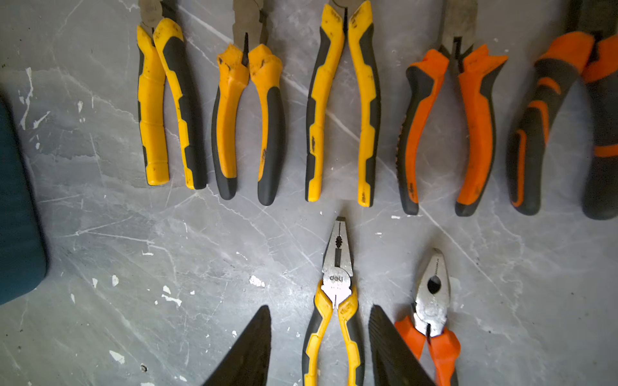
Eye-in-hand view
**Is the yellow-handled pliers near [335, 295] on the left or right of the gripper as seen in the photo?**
right

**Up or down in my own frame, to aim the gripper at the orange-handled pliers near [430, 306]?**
down

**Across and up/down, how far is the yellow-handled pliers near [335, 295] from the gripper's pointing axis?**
1.5 cm to the right; 5.4 cm down

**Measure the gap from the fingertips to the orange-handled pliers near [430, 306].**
roughly 10.0 cm

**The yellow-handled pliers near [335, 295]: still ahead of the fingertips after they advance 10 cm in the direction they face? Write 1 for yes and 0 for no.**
0

